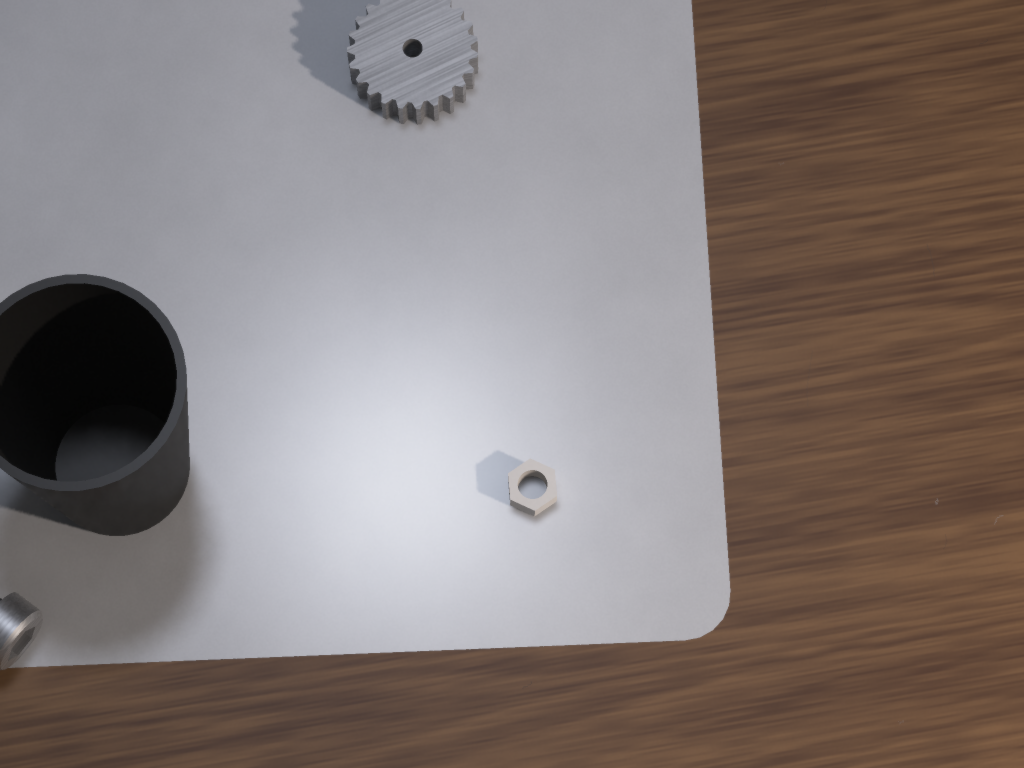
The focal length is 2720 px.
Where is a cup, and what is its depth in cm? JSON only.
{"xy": [94, 402], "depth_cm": 93.3}
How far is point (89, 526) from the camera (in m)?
0.91
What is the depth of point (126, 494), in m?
0.85
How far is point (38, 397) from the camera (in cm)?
90.0
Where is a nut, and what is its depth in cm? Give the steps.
Position in the image: (540, 473)
Edges: (530, 459), (535, 515)
Size in pixels = sqrt((535 - 530)^2 + (515 - 459)^2) = 56 px
Physical size: about 1.9 cm
Depth = focal length * physical size / size in pixels = 2720 * 1.9 / 56 = 92.3 cm
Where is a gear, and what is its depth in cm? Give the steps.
Position in the image: (418, 75)
Edges: (348, 62), (477, 62)
Size in pixels = 477 - 348 = 129 px
Physical size: about 4.6 cm
Depth = focal length * physical size / size in pixels = 2720 * 4.6 / 129 = 97.0 cm
